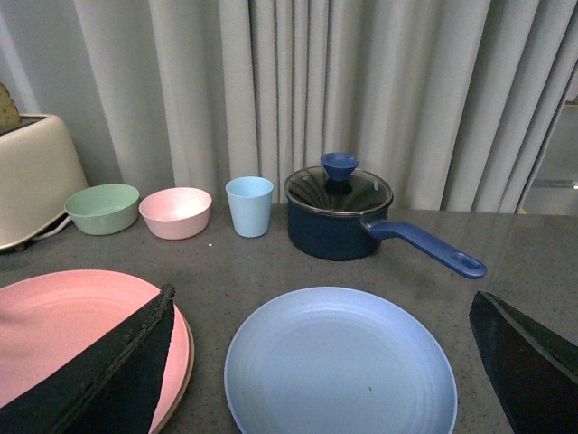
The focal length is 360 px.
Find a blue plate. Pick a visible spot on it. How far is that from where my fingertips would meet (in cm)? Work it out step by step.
Where the fingertips would meet: at (317, 302), depth ≈ 10.0 cm
Blue plate: at (338, 372), depth ≈ 37.5 cm
Ahead = object depth - fingertip depth = 37.5 - 10.0 = 27.5 cm
Right of the fingertips ≈ 4.3 cm
Down from the fingertips ≈ 13.5 cm
Total distance = sqrt(ahead^2 + right^2 + down^2) = sqrt(27.5^2 + 4.3^2 + 13.5^2) = 30.9 cm
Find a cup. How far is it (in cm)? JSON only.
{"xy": [250, 206], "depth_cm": 57.0}
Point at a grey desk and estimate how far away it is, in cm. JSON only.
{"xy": [534, 244], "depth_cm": 60.5}
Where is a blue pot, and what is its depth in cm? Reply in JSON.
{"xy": [336, 226], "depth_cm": 51.1}
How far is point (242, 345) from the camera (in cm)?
38.0
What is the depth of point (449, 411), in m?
0.316
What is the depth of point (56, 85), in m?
0.635
